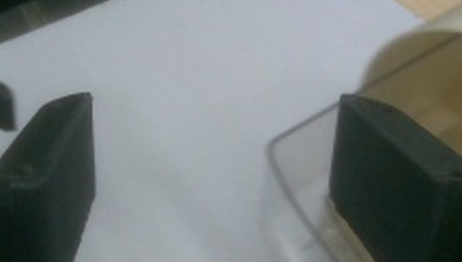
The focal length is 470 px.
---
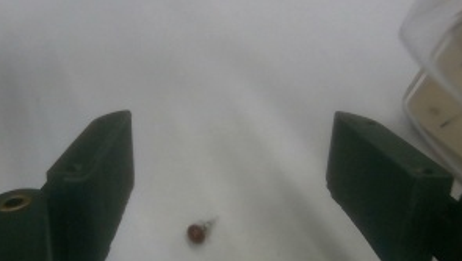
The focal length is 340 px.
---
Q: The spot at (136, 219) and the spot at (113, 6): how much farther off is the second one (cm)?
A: approx. 9.2 centimeters
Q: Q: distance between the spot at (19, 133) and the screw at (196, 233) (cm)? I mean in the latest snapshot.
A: approx. 14.8 centimeters
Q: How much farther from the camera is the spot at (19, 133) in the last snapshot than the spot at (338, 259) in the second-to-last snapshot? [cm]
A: 7.9 centimeters
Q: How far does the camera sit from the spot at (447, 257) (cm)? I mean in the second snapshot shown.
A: approx. 7.1 centimeters
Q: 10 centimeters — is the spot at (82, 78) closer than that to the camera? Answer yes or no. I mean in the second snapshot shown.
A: no
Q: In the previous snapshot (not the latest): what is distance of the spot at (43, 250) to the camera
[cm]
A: approx. 6.8 centimeters
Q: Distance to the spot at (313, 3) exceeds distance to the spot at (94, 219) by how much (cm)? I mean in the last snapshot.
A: approx. 22.2 centimeters
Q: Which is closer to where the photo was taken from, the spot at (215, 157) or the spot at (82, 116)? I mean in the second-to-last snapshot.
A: the spot at (82, 116)
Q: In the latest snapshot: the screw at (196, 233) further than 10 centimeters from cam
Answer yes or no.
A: yes
